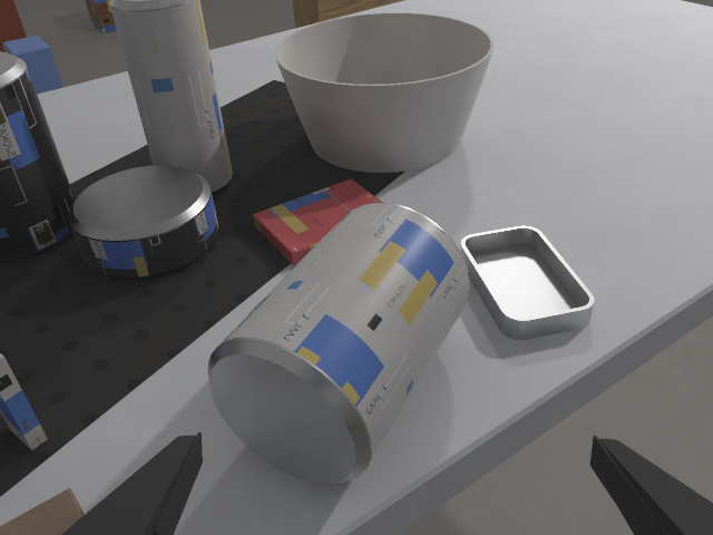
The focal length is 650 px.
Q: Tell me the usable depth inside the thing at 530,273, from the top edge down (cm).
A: approx. 1 cm
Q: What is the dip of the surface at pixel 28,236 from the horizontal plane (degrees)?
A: approx. 90 degrees
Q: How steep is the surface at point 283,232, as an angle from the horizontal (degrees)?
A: approx. 0 degrees
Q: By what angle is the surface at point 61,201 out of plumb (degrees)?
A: approx. 0 degrees
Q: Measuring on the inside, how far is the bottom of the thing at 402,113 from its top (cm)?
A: approx. 7 cm
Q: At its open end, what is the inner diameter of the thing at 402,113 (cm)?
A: approx. 15 cm
